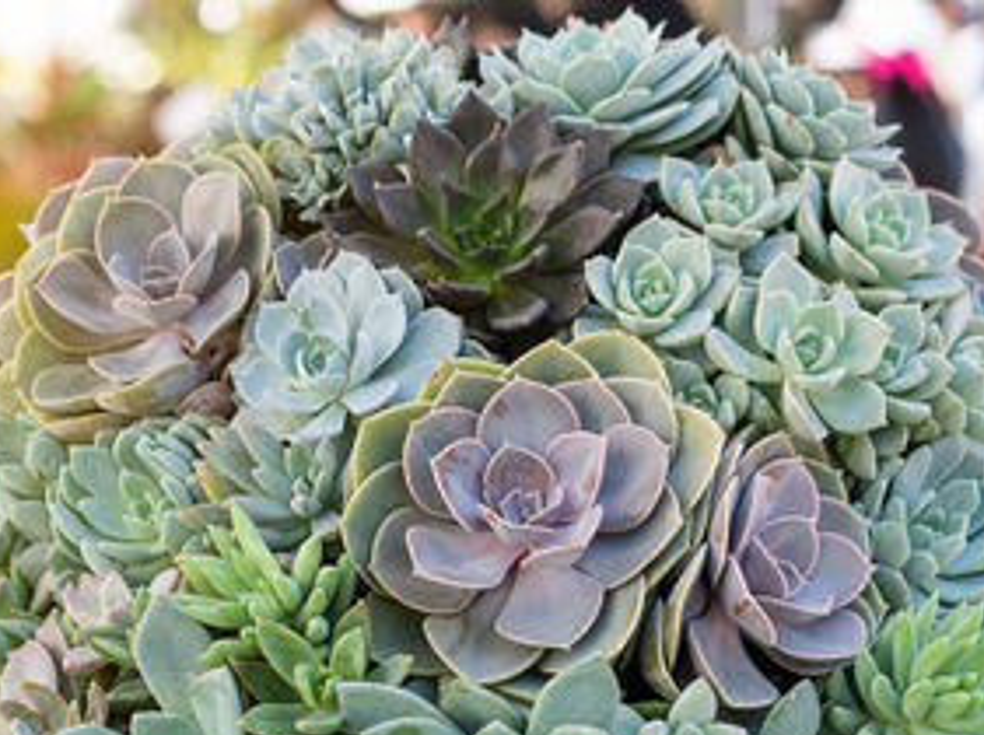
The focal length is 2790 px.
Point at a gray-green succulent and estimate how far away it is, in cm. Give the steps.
Pixel: (131, 292)
Endpoints: (12, 414), (257, 159)
Apparent span = √((257 - 12)² + (414 - 159)²) = 354 px
Real span ≈ 15.2 cm
Distance from the camera = focal length × real span / apparent span = 2790 × 15.2 / 354 = 119.8 cm
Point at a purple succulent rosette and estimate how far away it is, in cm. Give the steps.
Pixel: (527, 505)
Endpoints: (372, 621), (670, 400)
Apparent span = √((670 - 372)² + (621 - 400)²) = 371 px
Real span ≈ 14.4 cm
Distance from the camera = focal length × real span / apparent span = 2790 × 14.4 / 371 = 108.3 cm
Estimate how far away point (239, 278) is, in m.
1.174
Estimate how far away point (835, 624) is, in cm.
109.9
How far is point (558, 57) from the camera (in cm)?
123.5
